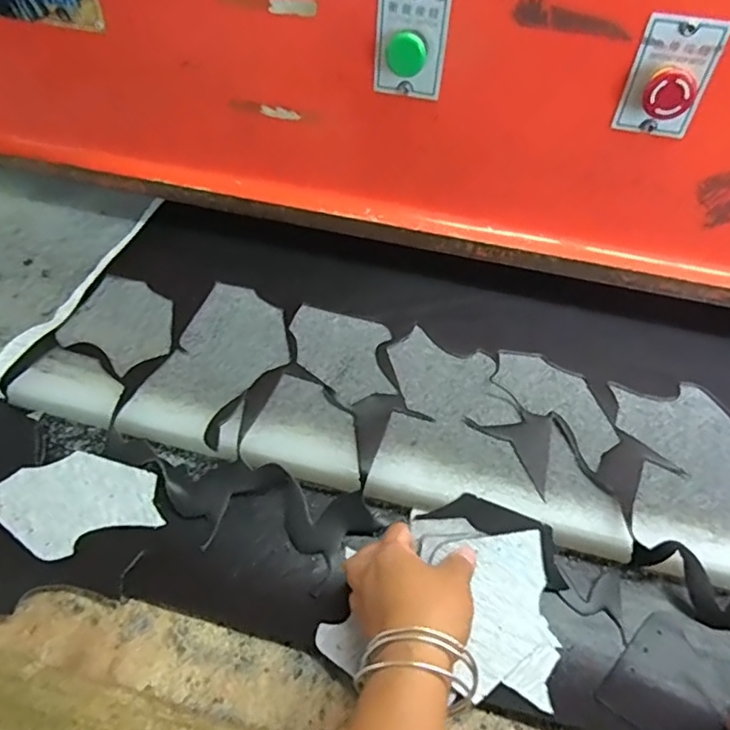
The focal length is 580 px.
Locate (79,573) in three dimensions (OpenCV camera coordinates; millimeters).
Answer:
(-218, 159, 444)

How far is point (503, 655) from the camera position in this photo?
16.36 inches

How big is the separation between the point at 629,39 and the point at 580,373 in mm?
290

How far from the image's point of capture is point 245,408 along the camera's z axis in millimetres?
526

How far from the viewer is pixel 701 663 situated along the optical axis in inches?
17.13

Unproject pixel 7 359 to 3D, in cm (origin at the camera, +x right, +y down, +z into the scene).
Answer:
(-33.1, -0.5, 53.8)

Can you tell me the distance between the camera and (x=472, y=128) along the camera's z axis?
0.54 m

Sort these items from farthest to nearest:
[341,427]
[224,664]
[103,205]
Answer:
1. [103,205]
2. [341,427]
3. [224,664]

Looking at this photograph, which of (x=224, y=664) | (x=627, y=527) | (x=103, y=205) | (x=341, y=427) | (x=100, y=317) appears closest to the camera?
(x=224, y=664)

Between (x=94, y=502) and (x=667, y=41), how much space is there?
596 mm

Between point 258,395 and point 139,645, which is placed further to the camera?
point 258,395

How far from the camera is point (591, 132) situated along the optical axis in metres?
0.52

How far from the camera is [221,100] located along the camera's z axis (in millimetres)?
579

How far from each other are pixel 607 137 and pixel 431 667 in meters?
0.46

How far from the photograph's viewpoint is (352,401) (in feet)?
1.77

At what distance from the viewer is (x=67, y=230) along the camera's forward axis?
26.49 inches

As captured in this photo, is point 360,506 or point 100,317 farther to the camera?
point 100,317

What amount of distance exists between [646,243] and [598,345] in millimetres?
110

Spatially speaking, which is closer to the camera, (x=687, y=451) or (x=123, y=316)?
(x=687, y=451)

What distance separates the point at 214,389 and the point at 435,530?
0.806 ft

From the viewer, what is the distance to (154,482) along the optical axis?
1.683ft

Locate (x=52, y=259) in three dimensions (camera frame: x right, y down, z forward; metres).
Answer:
(-0.347, -0.117, 0.646)

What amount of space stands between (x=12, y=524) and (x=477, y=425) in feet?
1.30
